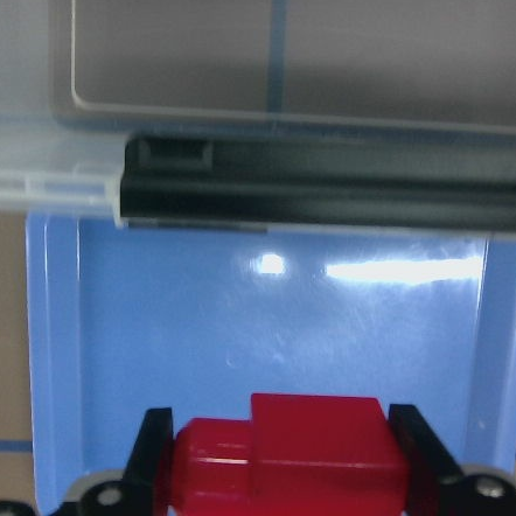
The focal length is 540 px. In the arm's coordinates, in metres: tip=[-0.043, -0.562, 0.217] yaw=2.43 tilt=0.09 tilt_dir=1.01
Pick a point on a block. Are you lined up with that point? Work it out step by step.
Block: at (287, 457)
Where the gripper would land: (279, 431)
Gap right in the image ≈ 0.000 m
Gap up in the image ≈ 0.009 m (measured parallel to the ground, though from here the point appears below the landing spot)
Image right, in the arm's axes = (cos(yaw), sin(yaw)) = (cos(2.43), sin(2.43)) = (-0.757, 0.653)
Image up, in the arm's axes = (-sin(yaw), cos(yaw)) = (-0.653, -0.757)
Move = gap right × image right + gap up × image up = 0.000 × (-0.757, 0.653) + 0.009 × (-0.653, -0.757) = (-0.006, -0.007) m
Target = tip + move = (-0.043, -0.562) + (-0.006, -0.007) = (-0.049, -0.569) m
Length of the move = √((-0.006)² + (-0.007)²) = 0.009 m
Lined up (within 0.02 m)? 0.009 < 0.02, so yes
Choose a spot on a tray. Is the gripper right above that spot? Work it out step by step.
Tray: at (270, 318)
Where the gripper would land: (279, 431)
Gap right in the image ≈ 0.013 m
Gap up in the image ≈ -0.041 m (measured parallel to the ground, though from here the point appears above the landing spot)
Image right, in the arm's axes = (cos(yaw), sin(yaw)) = (cos(2.43), sin(2.43)) = (-0.757, 0.653)
Image up, in the arm's axes = (-sin(yaw), cos(yaw)) = (-0.653, -0.757)
Move = gap right × image right + gap up × image up = 0.013 × (-0.757, 0.653) + (-0.041) × (-0.653, -0.757) = (0.017, 0.040) m
Target = tip + move = (-0.043, -0.562) + (0.017, 0.040) = (-0.026, -0.522) m
Length of the move = √(0.017² + 0.040²) = 0.043 m
Lined up (within 0.02 m)? 0.043 ≥ 0.02, so no
